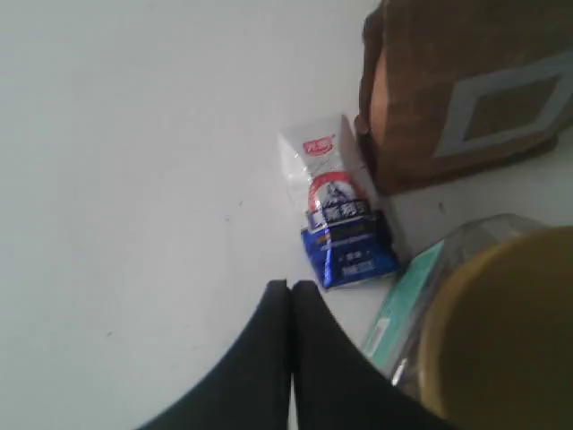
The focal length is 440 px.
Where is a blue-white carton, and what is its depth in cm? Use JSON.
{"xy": [338, 215], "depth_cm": 25.0}
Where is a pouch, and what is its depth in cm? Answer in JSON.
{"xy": [466, 89], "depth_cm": 20.2}
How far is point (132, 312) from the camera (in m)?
0.292
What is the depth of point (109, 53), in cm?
36.3
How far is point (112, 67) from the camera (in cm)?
35.8
